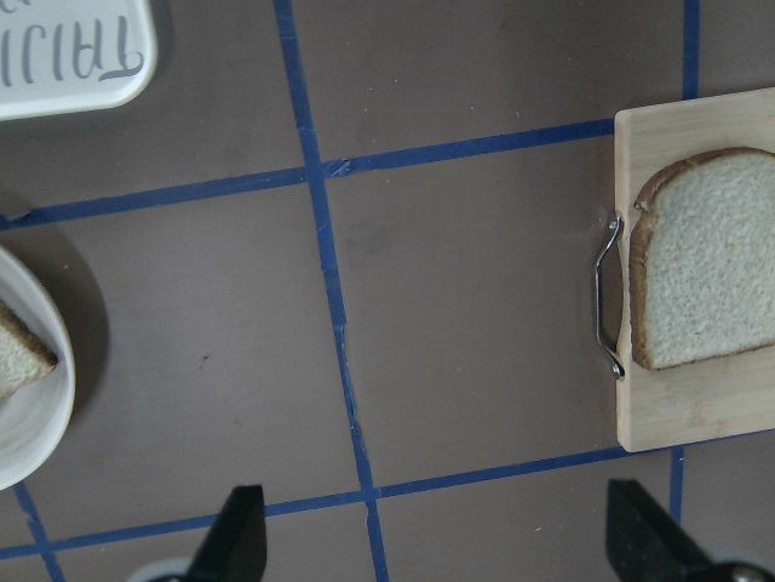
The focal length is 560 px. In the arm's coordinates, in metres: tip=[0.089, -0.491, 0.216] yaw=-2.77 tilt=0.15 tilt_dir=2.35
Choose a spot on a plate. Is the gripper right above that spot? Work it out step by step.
Plate: pixel (36, 412)
Spot straight below the gripper: (387, 296)
Error right in the image ≈ -0.234 m
Error up in the image ≈ -0.069 m
Image right, in the arm's axes = (cos(yaw), sin(yaw)) = (cos(-2.77), sin(-2.77)) = (-0.932, -0.363)
Image up, in the arm's axes = (-sin(yaw), cos(yaw)) = (0.363, -0.932)
Move = error right × image right + error up × image up = -0.234 × (-0.932, -0.363) + (-0.069) × (0.363, -0.932) = (0.193, 0.149) m
Target = tip + move = (0.089, -0.491) + (0.193, 0.149) = (0.282, -0.342) m
Length of the move = √(0.193² + 0.149²) = 0.244 m
Lined up (within 0.02 m)? 0.244 ≥ 0.02, so no
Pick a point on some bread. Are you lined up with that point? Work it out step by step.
Bread: pixel (704, 233)
Spot straight below the gripper: (387, 296)
Error right in the image ≈ 0.195 m
Error up in the image ≈ 0.039 m
Image right, in the arm's axes = (cos(yaw), sin(yaw)) = (cos(-2.77), sin(-2.77)) = (-0.932, -0.363)
Image up, in the arm's axes = (-sin(yaw), cos(yaw)) = (0.363, -0.932)
Move = error right × image right + error up × image up = 0.195 × (-0.932, -0.363) + 0.039 × (0.363, -0.932) = (-0.168, -0.107) m
Target = tip + move = (0.089, -0.491) + (-0.168, -0.107) = (-0.079, -0.598) m
Length of the move = √((-0.168)² + (-0.107)²) = 0.199 m
Lined up (within 0.02 m)? 0.199 ≥ 0.02, so no
